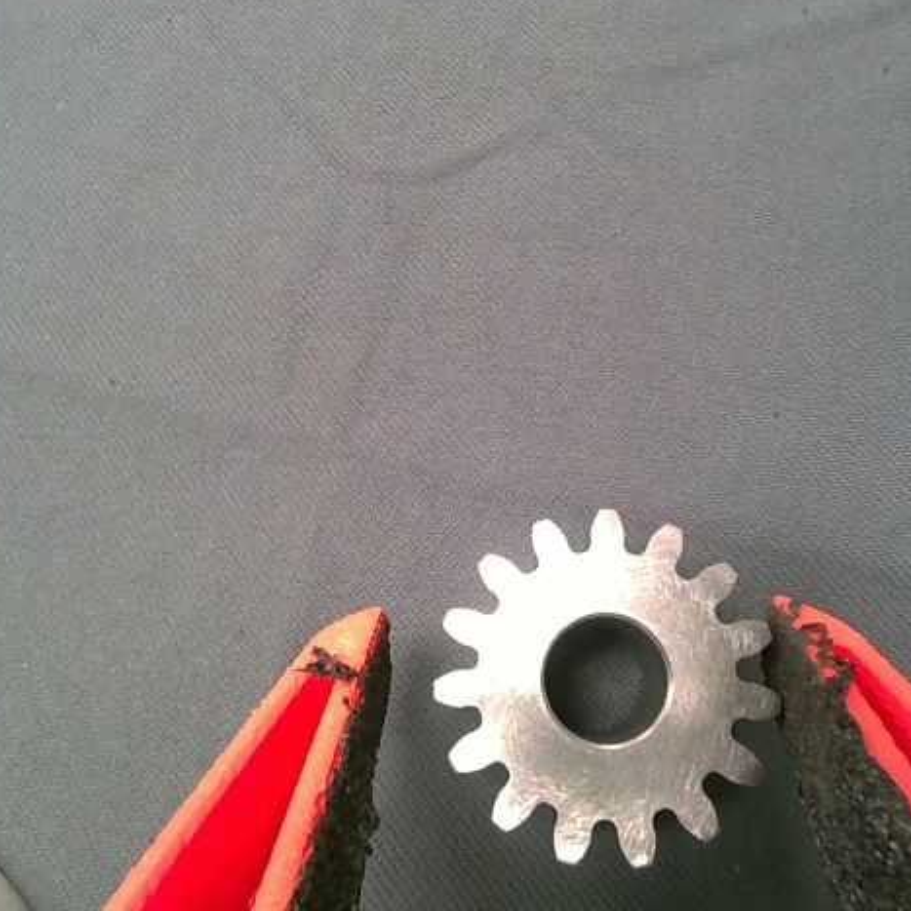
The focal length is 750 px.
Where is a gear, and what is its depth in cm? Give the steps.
Location: (619, 783)
Edges: (502, 828), (686, 580)
Span in pixels = sqrt((686 - 502)**2 + (828 - 580)**2) = 309 px
Actual span ~ 3.5 cm
Depth = focal length * actual span / span in pixels = 750 * 3.5 / 309 = 8.5 cm
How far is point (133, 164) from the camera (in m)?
0.14
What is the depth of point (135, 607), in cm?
12.0
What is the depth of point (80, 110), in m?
0.14
